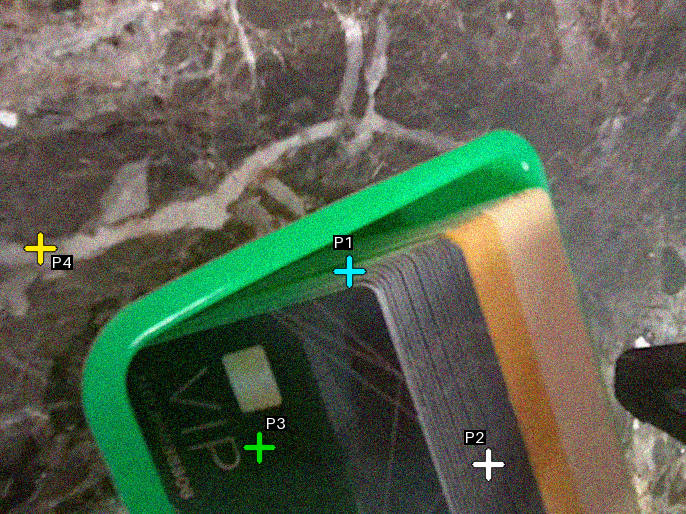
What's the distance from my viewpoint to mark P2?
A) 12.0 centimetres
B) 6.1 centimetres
A
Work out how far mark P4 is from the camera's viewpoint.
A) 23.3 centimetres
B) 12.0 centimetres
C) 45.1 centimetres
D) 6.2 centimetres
B
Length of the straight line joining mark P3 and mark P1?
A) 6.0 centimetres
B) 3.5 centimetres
B
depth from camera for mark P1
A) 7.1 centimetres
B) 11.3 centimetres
B
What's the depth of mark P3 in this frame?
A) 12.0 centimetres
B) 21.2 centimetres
A
